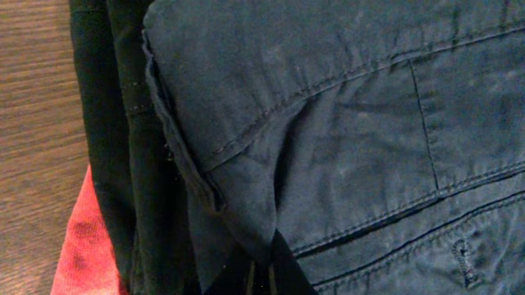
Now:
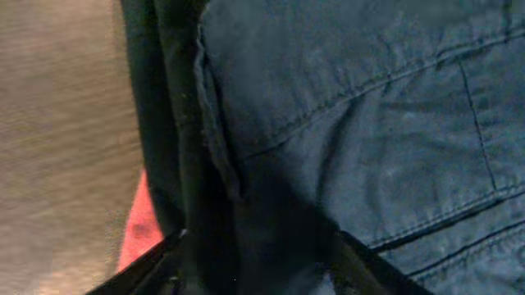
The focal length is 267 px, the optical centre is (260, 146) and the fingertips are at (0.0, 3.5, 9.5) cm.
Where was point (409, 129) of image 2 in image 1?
[362, 129]
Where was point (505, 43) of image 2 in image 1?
[452, 52]
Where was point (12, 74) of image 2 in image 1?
out of view
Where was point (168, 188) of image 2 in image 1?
[116, 181]
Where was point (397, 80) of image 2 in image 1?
[352, 80]
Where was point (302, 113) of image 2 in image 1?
[261, 113]
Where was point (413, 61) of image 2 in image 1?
[368, 62]
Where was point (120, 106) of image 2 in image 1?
[63, 91]
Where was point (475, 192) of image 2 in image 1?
[419, 191]
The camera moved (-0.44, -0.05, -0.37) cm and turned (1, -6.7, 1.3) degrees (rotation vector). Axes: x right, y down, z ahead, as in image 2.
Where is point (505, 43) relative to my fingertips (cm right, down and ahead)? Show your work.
In image 1: (452, 52)
Lens distortion: small
Corrected for the turn = (452, 52) rotated by (-1, 6.7, -1.3) degrees = (500, 43)
Disparity in x = 500 - 505 = -5 px, too small to triangulate
Estimated depth: about 10.3 cm
Right of the camera: about 9.6 cm
Down from the camera: about -4.0 cm
Offset = (right, down, depth) - fingertips = (9.6, -4.0, 10.3) - (0.0, 3.5, 9.5) = (9.6, -7.5, 0.8) cm
Between the fingers? no
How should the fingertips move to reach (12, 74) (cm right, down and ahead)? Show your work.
In image 1: out of view, so can't triangulate
Estimated depth: about 11.4 cm
Right of the camera = (x - centre x) * depth / focal length = (12 - 260) * 11.4 / 267 = -10.6 cm
Down from the camera = (y - centre y) * depth / focal length = (74 - 146) * 11.4 / 267 = -3.1 cm
Offset = (right, down, depth) - fingertips = (-10.6, -3.1, 11.4) - (0.0, 3.5, 9.5) = (-10.6, -6.6, 1.9) cm
Between the fingers? no
